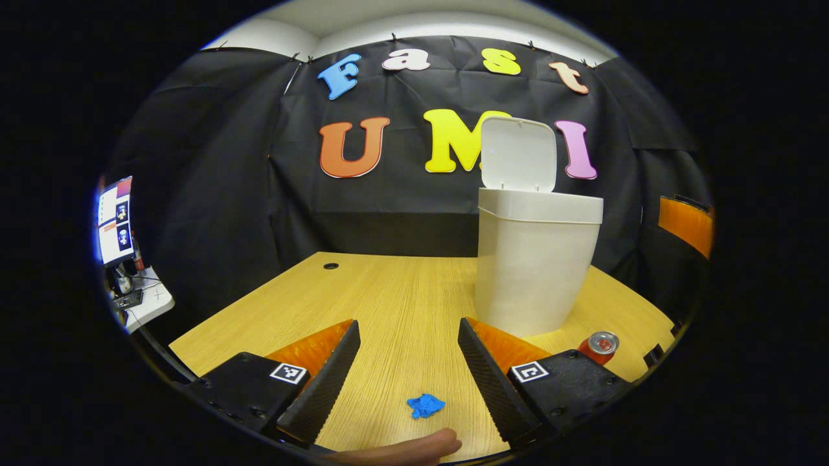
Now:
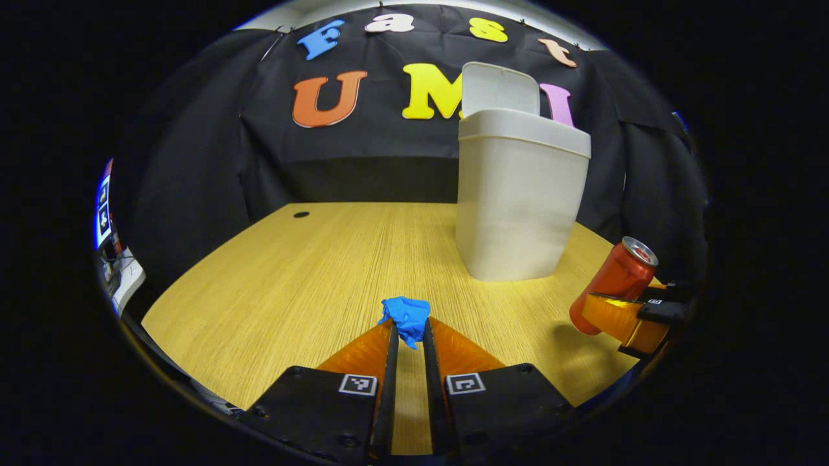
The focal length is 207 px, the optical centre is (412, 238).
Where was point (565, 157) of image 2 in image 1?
[575, 228]
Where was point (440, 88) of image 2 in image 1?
[460, 137]
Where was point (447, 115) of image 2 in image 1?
[468, 168]
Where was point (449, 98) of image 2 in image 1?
[469, 148]
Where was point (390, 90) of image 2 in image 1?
[412, 140]
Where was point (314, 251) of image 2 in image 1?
[344, 305]
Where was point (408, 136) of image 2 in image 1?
[432, 192]
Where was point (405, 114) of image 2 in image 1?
[428, 167]
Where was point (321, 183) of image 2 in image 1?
[350, 235]
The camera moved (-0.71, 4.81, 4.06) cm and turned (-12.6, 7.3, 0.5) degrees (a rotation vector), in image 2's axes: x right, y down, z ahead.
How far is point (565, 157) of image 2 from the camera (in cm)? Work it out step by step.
Match in image 1: (575, 228)
Lens distortion: too large to triangulate
Depth ≈ 19.7 cm
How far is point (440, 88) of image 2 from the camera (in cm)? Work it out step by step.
Match in image 1: (460, 137)
Lens distortion: too large to triangulate
Depth ≈ 53.3 cm
